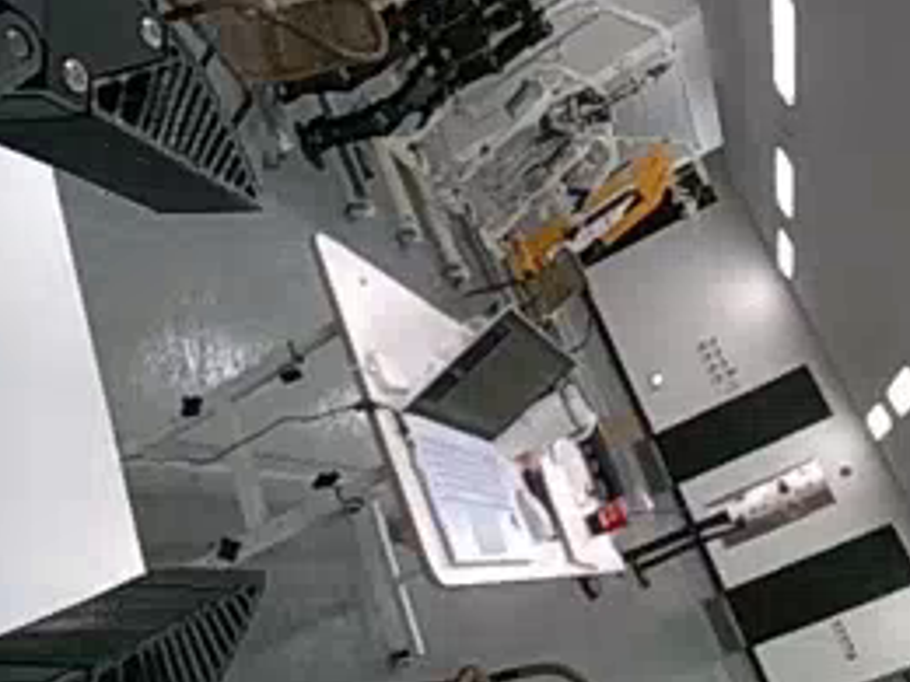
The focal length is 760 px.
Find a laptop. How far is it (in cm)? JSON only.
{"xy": [495, 372], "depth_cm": 125.2}
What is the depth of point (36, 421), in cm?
47.0
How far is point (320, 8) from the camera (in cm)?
217.8
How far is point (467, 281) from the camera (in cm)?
487.5
